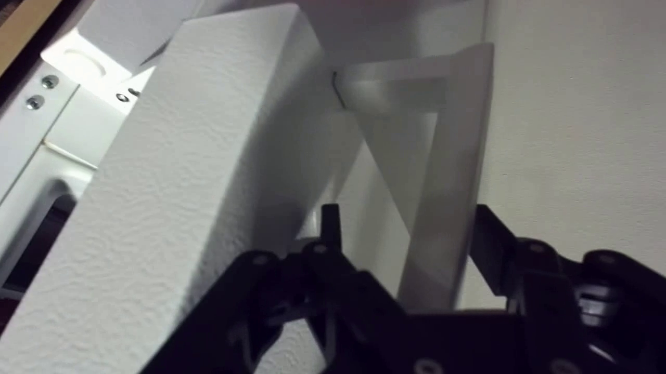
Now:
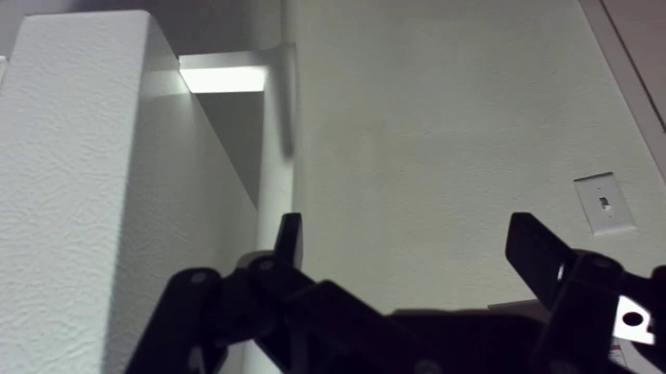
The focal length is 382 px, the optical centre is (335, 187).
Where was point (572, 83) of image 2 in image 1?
out of view
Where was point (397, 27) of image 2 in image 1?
[638, 56]
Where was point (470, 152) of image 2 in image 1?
out of view
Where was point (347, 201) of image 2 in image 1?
hidden
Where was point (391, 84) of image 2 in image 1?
[619, 125]
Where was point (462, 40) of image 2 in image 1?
out of view
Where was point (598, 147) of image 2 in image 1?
out of view
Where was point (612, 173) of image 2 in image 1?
out of view
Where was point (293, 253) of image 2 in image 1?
on the gripper
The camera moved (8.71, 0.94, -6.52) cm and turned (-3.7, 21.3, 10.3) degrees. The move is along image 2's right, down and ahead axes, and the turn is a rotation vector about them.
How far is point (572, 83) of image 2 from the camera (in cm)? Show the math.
In image 1: out of view, so can't triangulate
Estimated depth ~ 89.0 cm
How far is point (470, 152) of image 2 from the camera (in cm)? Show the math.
In image 1: out of view, so can't triangulate
Estimated depth ~ 89.7 cm
